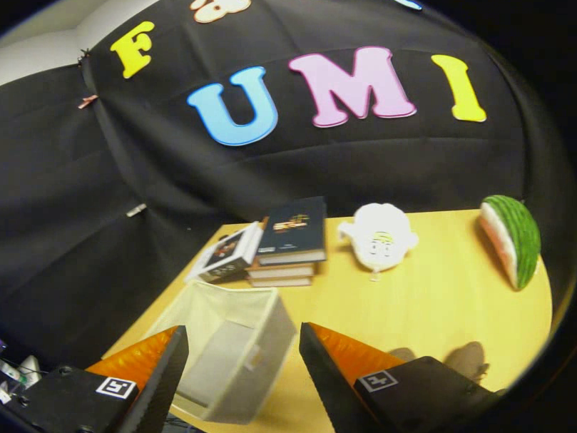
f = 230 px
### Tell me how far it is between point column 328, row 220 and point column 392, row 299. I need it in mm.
about 437 mm

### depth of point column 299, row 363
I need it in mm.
about 344 mm

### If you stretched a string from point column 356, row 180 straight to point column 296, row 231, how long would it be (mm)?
about 382 mm

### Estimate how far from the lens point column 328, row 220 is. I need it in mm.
about 819 mm

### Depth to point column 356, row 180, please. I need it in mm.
about 812 mm

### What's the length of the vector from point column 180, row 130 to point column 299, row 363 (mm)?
about 987 mm

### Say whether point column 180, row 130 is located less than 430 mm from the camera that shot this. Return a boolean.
false

